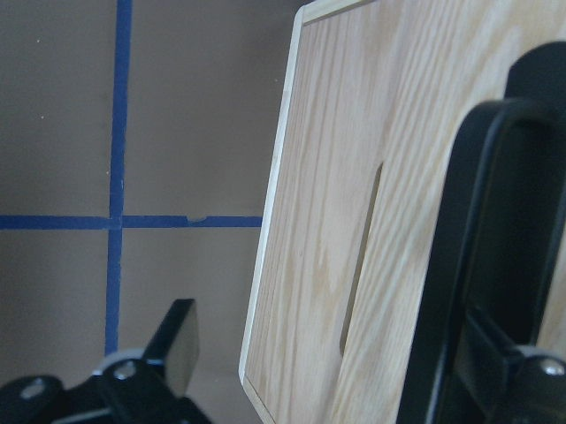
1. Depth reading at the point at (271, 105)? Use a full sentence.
The z-distance from the camera to the point at (271, 105) is 0.346 m.
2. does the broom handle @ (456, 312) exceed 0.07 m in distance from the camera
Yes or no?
The camera can't see the broom handle from here.
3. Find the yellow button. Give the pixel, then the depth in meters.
I can't answer that: there isn't a yellow button in the photo.
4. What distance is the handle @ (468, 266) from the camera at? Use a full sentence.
The estimated depth of the handle @ (468, 266) from the camera is 0.130 m.
